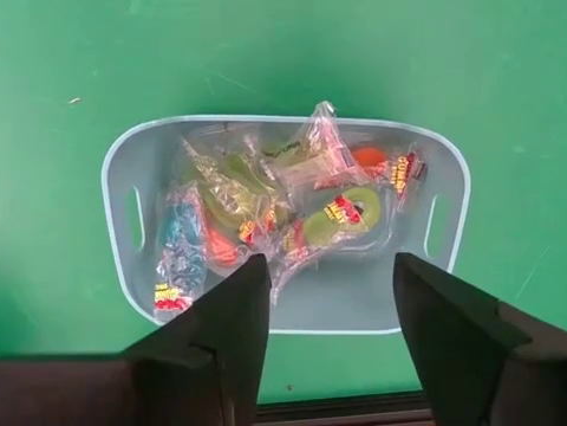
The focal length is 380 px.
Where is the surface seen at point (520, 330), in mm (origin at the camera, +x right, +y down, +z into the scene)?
(39, 19, 62)

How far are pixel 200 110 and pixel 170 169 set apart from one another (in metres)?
0.036

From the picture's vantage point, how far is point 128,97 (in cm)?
20.5

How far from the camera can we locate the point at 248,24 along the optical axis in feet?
0.620

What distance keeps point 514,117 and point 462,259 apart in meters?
0.091

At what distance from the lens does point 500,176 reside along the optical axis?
219 mm

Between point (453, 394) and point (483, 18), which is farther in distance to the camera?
point (483, 18)

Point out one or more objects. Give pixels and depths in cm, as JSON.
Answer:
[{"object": "teal tray", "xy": [118, 202], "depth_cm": 17.0}]

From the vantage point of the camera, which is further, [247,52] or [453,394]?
[247,52]

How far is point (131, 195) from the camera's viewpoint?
18.5 centimetres

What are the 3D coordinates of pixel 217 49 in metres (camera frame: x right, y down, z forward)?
(-0.033, -0.083, 0.194)

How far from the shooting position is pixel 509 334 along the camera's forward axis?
0.061m

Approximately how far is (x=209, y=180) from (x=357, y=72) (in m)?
0.094

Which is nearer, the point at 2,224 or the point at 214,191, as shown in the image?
the point at 214,191

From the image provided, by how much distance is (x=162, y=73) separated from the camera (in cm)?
19.9

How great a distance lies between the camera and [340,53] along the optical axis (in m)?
0.194

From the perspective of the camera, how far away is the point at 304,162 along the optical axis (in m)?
0.168

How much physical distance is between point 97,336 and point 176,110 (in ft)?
0.569
